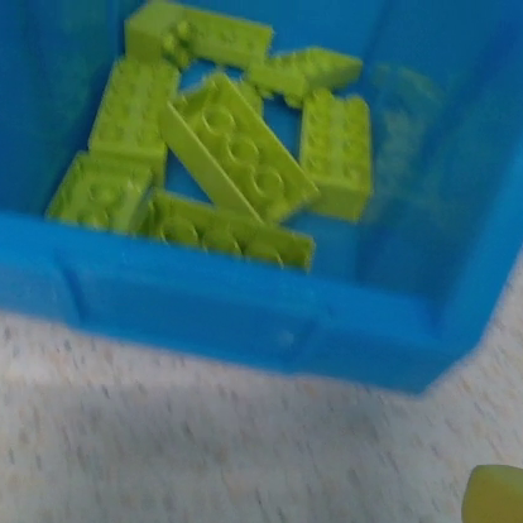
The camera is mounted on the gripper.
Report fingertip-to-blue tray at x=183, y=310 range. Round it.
6 cm
